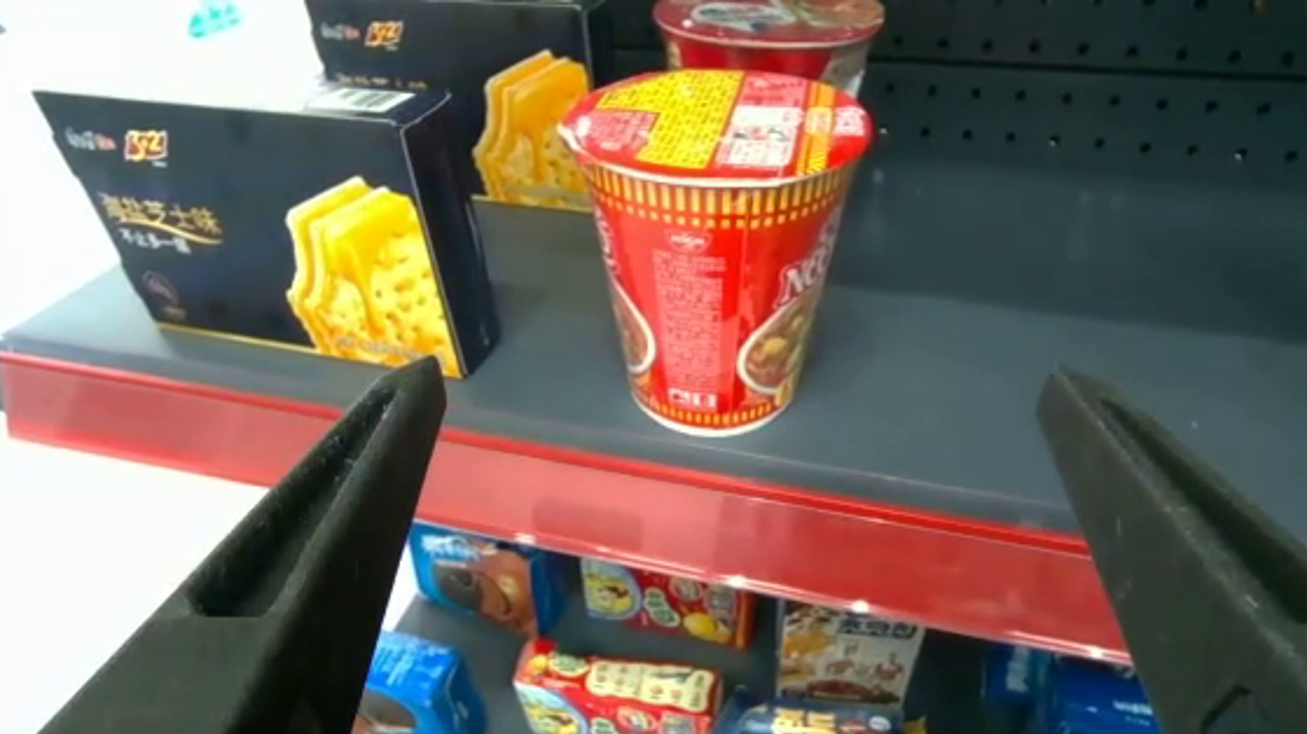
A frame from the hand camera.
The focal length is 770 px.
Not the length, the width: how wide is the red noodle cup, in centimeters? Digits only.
7.5

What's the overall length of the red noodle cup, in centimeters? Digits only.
11.8

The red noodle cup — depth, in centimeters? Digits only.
22.2

